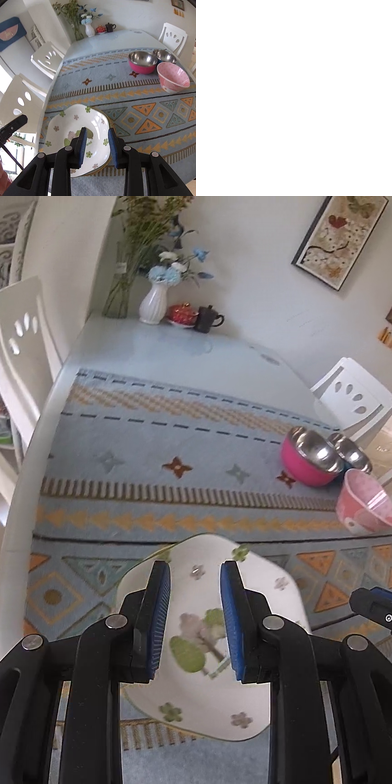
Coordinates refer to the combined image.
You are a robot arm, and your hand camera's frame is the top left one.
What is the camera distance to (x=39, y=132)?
296 millimetres

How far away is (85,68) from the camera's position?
0.454 m

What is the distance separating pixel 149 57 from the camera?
1.047 ft

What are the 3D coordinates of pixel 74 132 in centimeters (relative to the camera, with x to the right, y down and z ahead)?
(-6.6, 9.7, 24.2)

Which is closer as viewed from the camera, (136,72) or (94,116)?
(94,116)

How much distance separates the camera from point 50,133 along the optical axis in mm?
234

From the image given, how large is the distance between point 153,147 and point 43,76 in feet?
4.469

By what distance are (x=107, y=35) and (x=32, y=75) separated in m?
0.948

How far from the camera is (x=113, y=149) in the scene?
7.7 centimetres

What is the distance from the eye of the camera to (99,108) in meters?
0.298

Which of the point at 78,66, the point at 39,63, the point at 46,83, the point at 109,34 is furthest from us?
the point at 46,83

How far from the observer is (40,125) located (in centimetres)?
31.4

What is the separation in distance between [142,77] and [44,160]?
15.15 inches

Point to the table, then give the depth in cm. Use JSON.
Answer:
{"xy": [140, 93], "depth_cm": 29.4}

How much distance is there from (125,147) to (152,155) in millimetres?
28

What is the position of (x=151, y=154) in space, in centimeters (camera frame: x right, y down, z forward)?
(4.8, 4.8, 6.0)

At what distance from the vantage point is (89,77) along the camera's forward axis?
1.321 feet

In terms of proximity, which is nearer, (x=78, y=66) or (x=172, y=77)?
(x=172, y=77)
